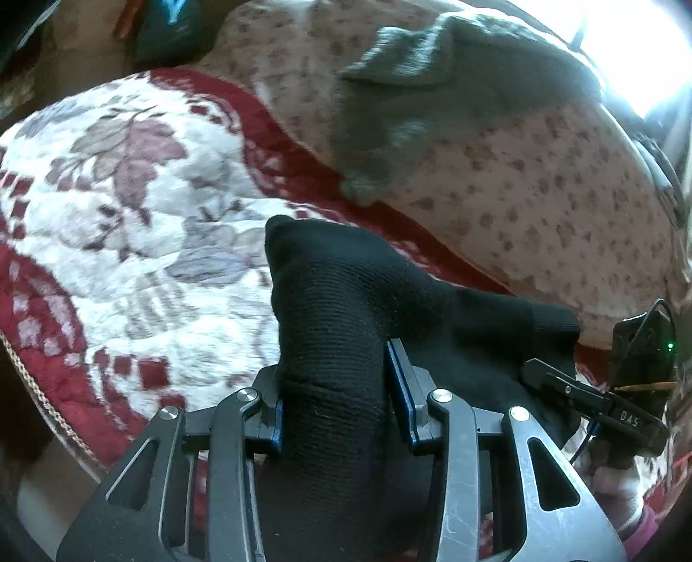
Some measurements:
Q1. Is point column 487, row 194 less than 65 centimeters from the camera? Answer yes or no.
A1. yes

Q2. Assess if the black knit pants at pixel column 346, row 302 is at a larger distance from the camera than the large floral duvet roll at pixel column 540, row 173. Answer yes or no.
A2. no

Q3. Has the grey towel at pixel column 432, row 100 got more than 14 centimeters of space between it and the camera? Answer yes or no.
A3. yes

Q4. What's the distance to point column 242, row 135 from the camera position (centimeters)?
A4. 33.5 centimeters

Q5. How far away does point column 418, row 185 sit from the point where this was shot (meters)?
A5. 0.432 meters

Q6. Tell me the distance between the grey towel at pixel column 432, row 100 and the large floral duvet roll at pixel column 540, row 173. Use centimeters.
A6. 26.8 centimeters

